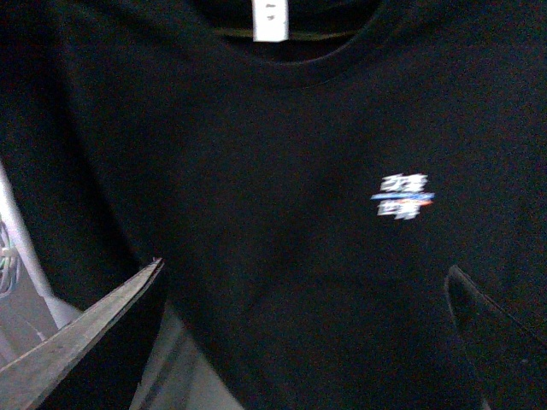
- How far is the fingertip position from the black T-shirt at [282, 170] in meters? Just the number.
= 0.15
